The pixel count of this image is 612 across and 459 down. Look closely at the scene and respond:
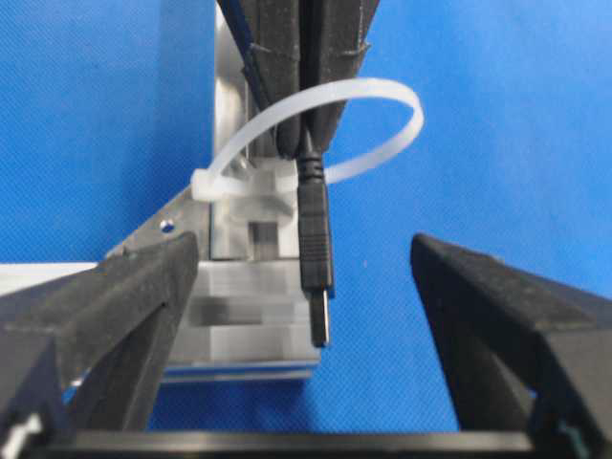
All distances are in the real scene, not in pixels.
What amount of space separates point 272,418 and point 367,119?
4.34 inches

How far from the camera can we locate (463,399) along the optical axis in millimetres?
123

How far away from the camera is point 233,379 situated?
171 mm

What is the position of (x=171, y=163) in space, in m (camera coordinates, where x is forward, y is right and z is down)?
(0.205, -0.042, -0.021)

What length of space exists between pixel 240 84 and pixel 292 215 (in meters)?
0.052

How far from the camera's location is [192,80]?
0.720 feet

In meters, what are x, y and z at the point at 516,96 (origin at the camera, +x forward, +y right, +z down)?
(0.232, 0.085, -0.050)

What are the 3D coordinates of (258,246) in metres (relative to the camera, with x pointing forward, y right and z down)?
(0.168, -0.010, 0.006)

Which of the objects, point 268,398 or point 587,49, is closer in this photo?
point 268,398

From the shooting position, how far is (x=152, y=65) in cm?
22.1

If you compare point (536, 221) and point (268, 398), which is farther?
point (536, 221)

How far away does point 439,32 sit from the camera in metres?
0.242

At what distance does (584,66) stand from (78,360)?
22.9cm

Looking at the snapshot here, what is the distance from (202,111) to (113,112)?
0.100 ft

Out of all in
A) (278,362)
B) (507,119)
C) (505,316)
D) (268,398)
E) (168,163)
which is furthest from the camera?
(507,119)

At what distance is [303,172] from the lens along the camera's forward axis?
0.148 m

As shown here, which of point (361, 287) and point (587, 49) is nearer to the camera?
point (361, 287)

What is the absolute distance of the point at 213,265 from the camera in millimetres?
163

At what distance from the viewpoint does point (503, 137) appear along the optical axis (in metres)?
0.223

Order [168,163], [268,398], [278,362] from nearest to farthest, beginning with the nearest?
[278,362] < [268,398] < [168,163]

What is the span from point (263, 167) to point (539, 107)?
12.3cm

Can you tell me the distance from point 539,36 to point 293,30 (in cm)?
15.3

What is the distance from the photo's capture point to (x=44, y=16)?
0.736 feet
